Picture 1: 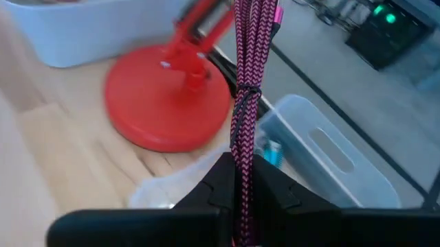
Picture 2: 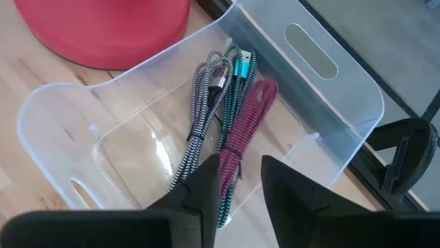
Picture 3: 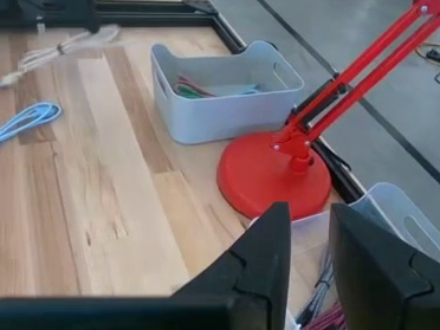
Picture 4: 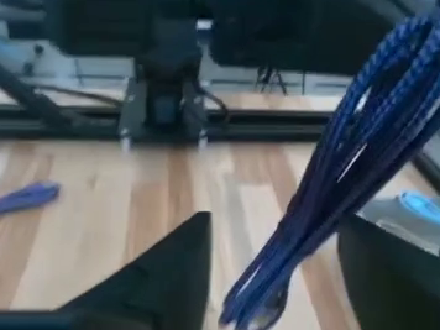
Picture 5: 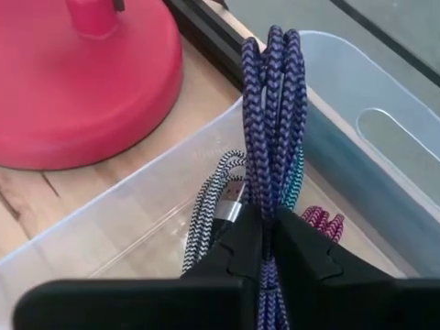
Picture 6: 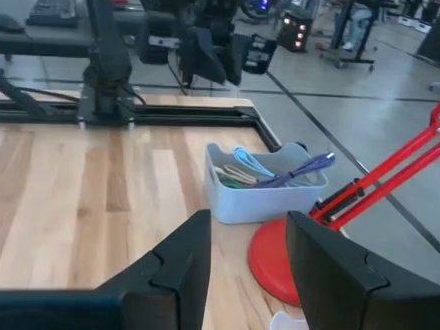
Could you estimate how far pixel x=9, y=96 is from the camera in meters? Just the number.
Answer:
0.7
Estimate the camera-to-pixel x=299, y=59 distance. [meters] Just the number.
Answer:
4.9
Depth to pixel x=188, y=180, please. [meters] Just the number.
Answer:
0.6
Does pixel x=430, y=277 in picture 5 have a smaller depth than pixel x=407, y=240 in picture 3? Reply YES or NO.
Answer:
YES
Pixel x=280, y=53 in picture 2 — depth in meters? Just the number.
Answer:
0.2
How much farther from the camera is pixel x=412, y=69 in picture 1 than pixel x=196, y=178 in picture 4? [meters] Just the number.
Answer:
2.0
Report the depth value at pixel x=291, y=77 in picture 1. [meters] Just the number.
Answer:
1.9
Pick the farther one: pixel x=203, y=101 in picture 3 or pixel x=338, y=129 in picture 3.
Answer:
pixel x=338, y=129 in picture 3
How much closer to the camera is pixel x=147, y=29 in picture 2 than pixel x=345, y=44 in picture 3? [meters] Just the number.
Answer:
2.9
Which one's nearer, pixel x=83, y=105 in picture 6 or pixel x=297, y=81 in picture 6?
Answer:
pixel x=83, y=105 in picture 6
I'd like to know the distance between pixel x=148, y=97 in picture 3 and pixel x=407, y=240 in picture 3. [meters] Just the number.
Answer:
0.4
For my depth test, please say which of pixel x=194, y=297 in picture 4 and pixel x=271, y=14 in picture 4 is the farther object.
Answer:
pixel x=271, y=14 in picture 4
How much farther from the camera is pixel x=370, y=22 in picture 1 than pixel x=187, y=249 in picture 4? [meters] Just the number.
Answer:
2.3
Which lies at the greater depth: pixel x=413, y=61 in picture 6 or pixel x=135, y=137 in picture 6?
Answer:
pixel x=413, y=61 in picture 6
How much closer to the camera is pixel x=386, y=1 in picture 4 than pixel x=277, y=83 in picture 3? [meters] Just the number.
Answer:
0.5
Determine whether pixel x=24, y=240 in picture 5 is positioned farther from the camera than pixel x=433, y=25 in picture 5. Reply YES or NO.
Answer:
NO
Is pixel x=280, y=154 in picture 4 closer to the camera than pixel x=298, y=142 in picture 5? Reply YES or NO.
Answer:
NO
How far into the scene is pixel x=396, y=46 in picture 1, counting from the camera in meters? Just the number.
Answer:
2.2
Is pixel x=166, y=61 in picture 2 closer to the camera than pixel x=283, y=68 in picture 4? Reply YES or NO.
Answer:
NO
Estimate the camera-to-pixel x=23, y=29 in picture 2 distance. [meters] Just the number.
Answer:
0.2
